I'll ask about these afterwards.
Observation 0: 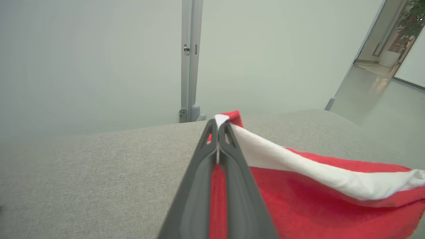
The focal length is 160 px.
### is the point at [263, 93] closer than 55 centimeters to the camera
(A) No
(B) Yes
A

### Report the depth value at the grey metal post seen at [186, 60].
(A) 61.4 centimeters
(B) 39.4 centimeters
A

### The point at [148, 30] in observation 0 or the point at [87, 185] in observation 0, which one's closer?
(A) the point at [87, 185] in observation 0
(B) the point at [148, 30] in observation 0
A

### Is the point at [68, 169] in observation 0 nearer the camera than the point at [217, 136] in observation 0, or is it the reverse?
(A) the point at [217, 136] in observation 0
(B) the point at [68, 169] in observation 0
A

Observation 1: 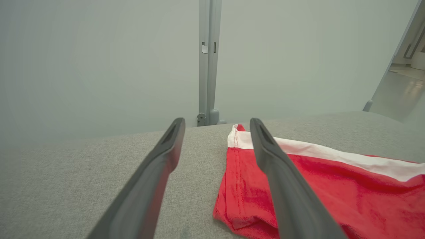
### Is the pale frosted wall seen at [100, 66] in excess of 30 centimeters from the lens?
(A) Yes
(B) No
A

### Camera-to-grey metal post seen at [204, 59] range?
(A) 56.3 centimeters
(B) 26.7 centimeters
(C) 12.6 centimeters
A

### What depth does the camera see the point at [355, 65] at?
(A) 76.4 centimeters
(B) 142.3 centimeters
A

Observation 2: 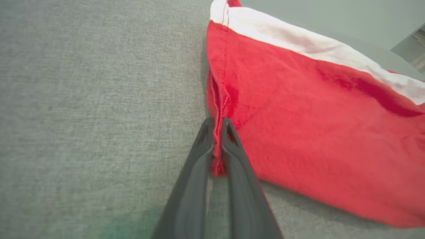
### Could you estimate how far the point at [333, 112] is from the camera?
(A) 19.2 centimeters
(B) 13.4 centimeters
B

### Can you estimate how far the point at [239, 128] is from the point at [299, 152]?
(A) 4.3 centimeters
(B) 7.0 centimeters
A

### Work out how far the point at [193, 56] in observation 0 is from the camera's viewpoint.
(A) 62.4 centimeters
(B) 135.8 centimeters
A

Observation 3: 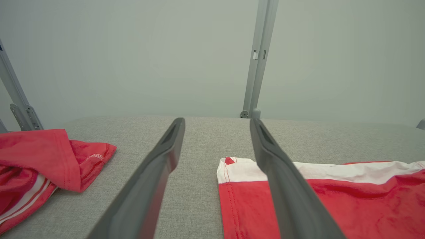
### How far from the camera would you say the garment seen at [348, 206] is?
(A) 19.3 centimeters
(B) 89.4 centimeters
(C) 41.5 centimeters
A

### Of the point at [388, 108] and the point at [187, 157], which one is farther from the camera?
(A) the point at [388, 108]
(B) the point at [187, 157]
A

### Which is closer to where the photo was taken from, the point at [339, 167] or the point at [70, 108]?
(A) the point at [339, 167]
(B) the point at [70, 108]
A

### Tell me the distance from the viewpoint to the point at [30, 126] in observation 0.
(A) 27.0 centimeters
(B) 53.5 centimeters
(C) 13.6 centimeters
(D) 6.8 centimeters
B

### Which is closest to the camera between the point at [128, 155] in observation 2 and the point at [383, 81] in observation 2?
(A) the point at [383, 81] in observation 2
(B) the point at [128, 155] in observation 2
B

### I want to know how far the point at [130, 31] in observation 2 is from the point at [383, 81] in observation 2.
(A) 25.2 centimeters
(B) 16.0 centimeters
A

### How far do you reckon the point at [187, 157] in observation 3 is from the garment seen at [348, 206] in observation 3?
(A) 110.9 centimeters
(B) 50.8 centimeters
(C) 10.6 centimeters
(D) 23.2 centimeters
D

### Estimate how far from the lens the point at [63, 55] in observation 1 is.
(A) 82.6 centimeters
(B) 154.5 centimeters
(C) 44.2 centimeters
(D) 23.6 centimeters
C

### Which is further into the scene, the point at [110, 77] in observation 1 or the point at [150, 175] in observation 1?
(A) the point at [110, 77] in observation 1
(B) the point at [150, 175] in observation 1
A

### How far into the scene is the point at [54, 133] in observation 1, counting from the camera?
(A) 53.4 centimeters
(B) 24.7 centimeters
A

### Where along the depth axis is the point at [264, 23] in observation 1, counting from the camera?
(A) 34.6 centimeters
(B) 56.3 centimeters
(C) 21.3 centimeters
B

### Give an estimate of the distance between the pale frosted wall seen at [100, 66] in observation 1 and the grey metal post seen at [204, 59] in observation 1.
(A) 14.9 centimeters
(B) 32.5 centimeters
B

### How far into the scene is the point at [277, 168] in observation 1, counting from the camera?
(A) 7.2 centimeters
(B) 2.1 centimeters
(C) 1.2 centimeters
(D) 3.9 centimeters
A

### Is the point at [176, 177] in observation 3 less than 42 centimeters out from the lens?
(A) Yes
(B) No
A

